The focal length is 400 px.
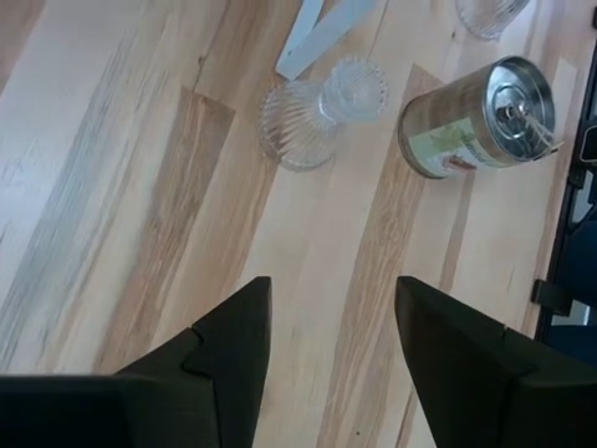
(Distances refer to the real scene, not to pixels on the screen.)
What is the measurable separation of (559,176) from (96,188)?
0.445 meters

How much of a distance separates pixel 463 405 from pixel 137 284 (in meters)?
0.223

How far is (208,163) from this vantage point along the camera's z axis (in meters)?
0.278

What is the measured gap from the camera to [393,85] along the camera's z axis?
1.135 ft

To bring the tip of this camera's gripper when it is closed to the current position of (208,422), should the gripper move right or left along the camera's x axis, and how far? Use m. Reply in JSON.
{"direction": "left", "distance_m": 0.023}

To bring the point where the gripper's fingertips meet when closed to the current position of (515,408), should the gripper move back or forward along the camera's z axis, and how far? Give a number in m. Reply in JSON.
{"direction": "back", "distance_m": 0.052}

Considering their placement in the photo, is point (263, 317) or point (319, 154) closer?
point (263, 317)

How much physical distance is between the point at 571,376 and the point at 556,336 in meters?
0.427

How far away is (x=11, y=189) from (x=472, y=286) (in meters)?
0.353

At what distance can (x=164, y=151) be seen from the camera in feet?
0.877

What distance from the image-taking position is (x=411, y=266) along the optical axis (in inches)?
13.02

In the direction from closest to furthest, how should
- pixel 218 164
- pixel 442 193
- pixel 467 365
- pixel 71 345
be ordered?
1. pixel 467 365
2. pixel 71 345
3. pixel 218 164
4. pixel 442 193

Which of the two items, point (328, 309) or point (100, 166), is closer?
point (100, 166)

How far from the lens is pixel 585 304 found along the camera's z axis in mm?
423

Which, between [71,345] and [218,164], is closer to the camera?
[71,345]

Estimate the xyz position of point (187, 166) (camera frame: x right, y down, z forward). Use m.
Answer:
(-0.075, -0.039, 0.273)

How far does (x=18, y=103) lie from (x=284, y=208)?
0.177 m

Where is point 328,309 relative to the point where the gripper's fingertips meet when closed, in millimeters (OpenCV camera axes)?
(12, 44, 192)

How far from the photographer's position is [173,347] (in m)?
0.067

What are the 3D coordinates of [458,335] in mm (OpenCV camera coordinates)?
(29, 20, 73)

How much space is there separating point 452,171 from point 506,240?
4.36 inches

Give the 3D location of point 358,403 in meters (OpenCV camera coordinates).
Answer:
(0.046, 0.137, 0.306)

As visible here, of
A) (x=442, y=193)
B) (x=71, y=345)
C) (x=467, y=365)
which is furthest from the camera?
(x=442, y=193)

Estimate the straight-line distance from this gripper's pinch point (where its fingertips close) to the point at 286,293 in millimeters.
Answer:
185

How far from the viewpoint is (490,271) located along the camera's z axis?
0.370m

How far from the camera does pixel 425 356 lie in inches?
3.41

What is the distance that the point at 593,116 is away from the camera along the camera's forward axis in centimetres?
45.7
